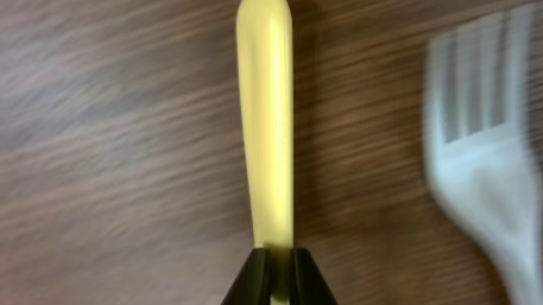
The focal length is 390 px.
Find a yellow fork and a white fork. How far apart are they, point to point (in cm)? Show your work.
Yellow fork: pixel (276, 180), depth ≈ 9.4 cm
White fork: pixel (481, 171), depth ≈ 10.7 cm
Difference across the image ≈ 5.7 cm
Depth difference = 10.7 − 9.4 = 1.3 cm
Straight-line distance = √(difference across the image² + depth difference²) = √(5.7² + 1.3²) = 5.8 cm
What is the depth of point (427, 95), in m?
0.105
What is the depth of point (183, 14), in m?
0.104
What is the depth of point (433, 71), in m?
0.105
